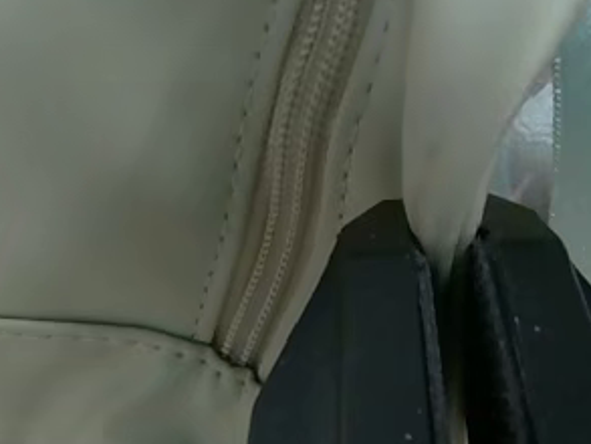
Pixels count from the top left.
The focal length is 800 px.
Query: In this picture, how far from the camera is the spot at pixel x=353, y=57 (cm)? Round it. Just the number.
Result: 10
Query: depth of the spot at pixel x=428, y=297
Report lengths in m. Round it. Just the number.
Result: 0.07
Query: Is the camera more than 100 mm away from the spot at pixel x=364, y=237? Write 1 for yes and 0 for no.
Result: 0
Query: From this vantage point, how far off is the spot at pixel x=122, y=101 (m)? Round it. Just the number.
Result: 0.11
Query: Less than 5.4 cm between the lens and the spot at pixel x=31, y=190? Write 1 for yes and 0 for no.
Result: 0
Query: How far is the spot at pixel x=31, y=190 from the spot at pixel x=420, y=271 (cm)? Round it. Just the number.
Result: 7
